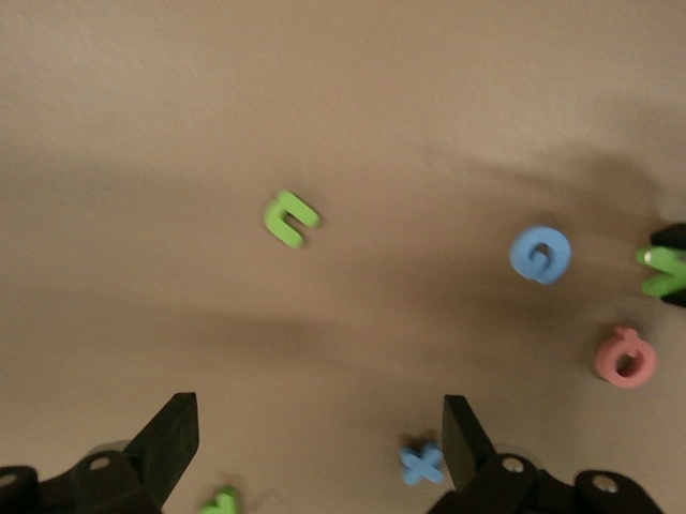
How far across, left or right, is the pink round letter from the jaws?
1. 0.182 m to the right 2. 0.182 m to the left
1
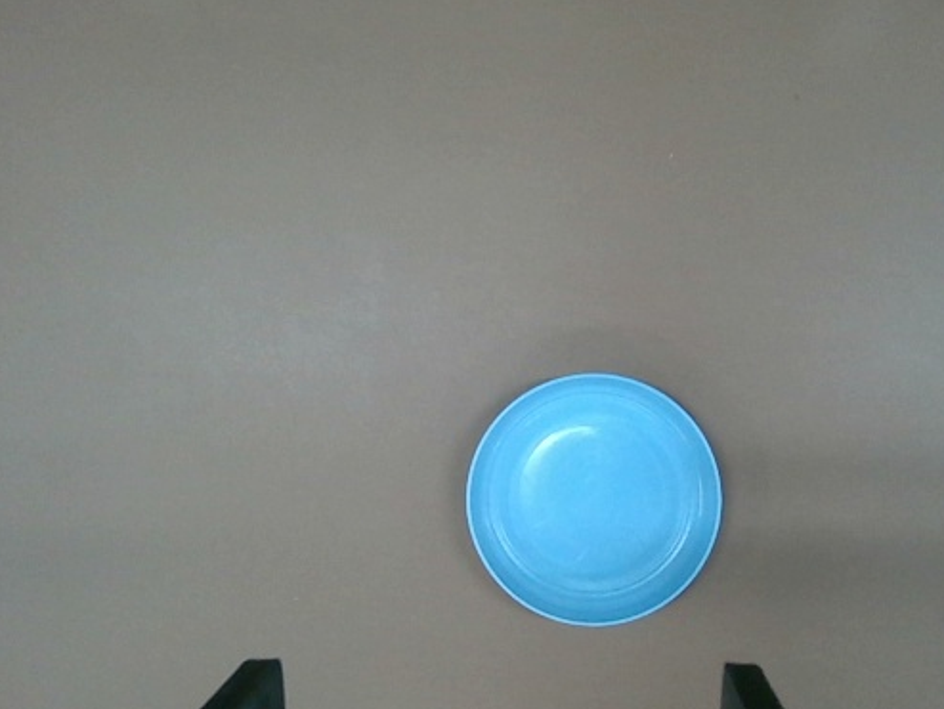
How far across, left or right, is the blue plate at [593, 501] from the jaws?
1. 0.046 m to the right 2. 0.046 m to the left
1
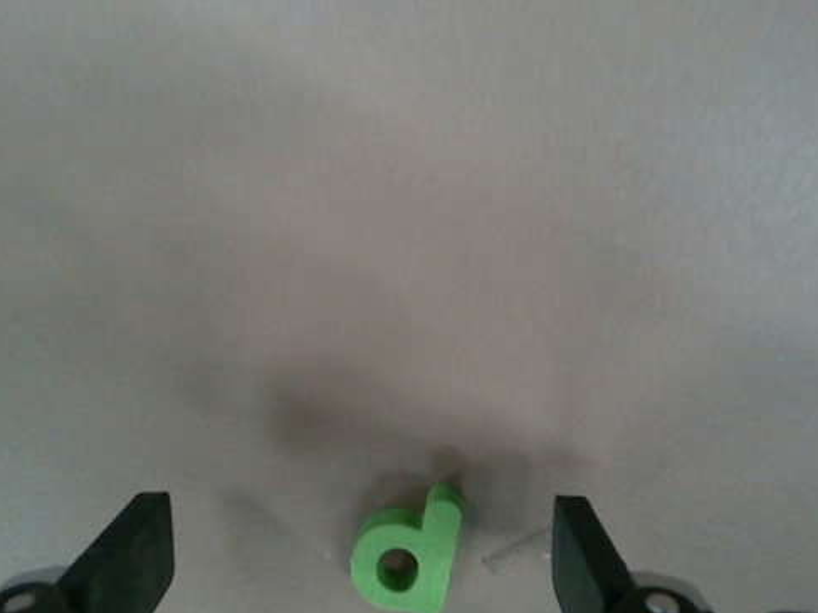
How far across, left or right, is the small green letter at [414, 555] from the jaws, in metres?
0.013 m to the right
